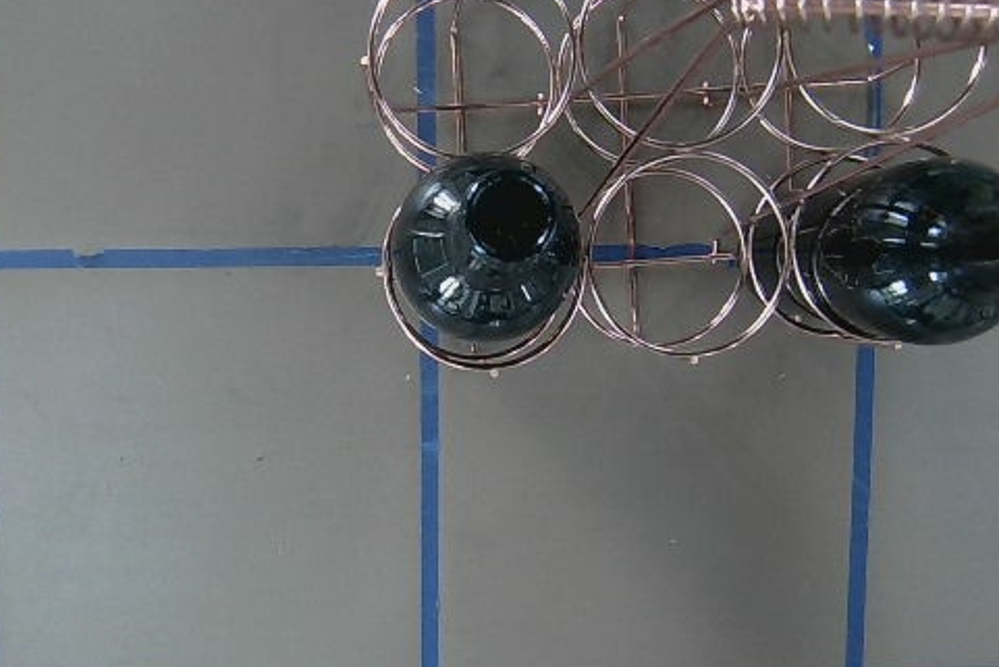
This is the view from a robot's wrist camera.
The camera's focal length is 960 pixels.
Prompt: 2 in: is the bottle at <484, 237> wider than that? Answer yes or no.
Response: yes

